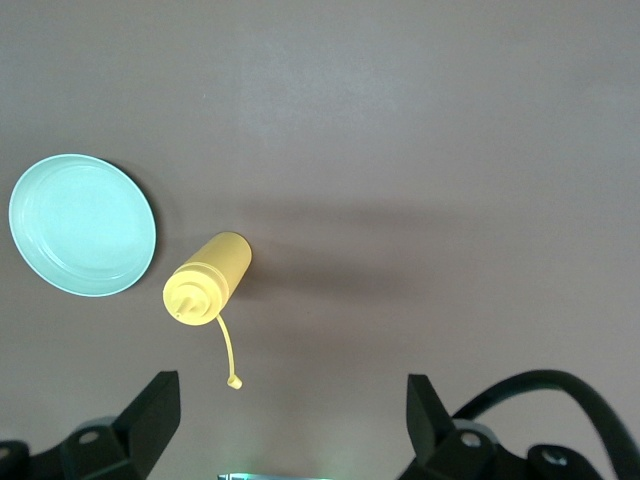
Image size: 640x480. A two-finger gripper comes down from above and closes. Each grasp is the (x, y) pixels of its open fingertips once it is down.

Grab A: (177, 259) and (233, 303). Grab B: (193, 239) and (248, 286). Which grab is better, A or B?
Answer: A

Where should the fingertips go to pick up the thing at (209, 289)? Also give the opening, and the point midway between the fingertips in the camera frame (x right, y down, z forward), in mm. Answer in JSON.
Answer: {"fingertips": [[157, 280], [240, 282]], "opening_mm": 89, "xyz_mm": [-131, 43, 411]}

